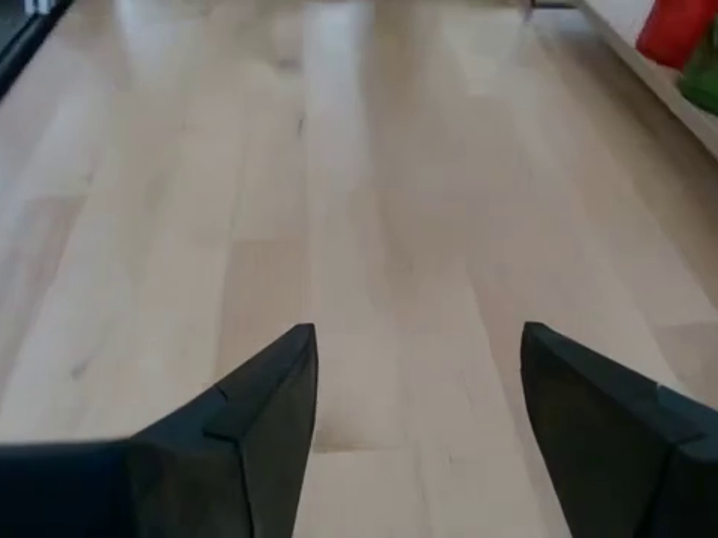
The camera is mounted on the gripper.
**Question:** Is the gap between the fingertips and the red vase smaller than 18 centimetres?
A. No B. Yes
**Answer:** A

